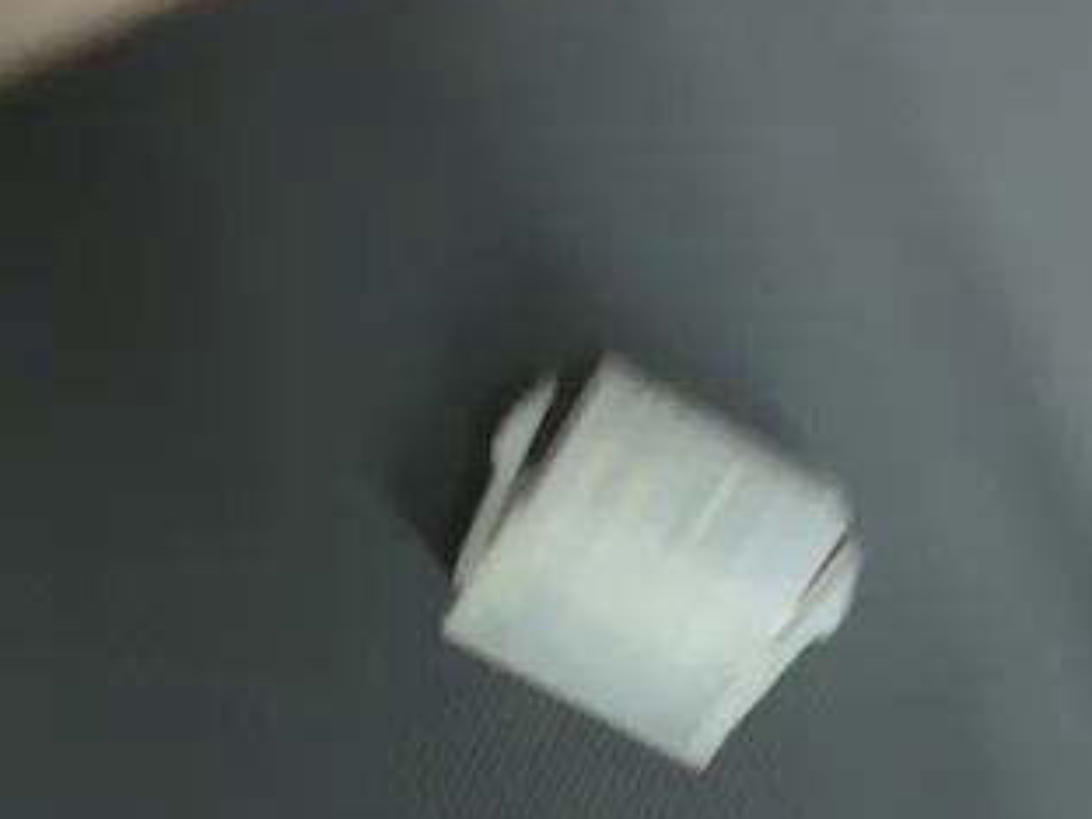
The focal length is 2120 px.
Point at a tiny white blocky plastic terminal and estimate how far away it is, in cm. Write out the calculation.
Pixel: (649, 554)
Endpoints: (480, 471), (811, 646)
Size in pixels = √((811 − 480)² + (646 − 471)²) = 374 px
Real size ≈ 3.0 cm
Distance from the camera = focal length × real size / size in pixels = 2120 × 3.0 / 374 = 17.0 cm
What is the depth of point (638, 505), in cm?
16.4
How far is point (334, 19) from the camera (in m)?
0.17
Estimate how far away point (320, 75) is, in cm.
16.9
